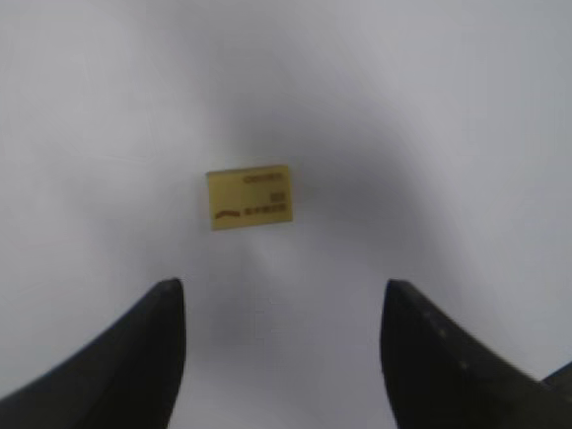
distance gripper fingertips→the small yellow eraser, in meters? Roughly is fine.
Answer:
0.07 m.
